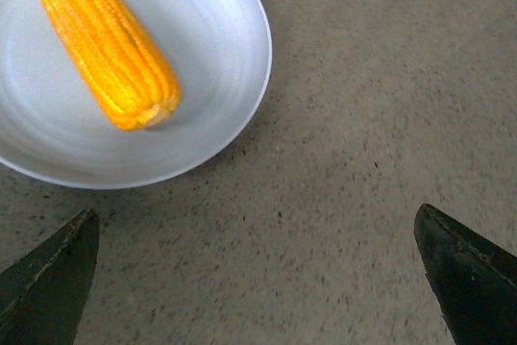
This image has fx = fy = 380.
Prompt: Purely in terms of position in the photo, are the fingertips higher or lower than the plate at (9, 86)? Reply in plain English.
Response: In the photo, the fingertips appear lower than the plate at (9, 86).

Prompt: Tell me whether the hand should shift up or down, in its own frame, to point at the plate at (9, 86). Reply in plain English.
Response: In the gripper frame, the vertical direction toward the plate at (9, 86) is down.

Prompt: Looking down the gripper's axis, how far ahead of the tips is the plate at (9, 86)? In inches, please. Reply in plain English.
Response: The along-axis distance from the fingertips to the plate at (9, 86) works out to 6 in.

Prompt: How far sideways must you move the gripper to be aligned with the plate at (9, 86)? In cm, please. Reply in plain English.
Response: The left-right offset of the plate at (9, 86) with respect to the end effector is 15 cm to the left.

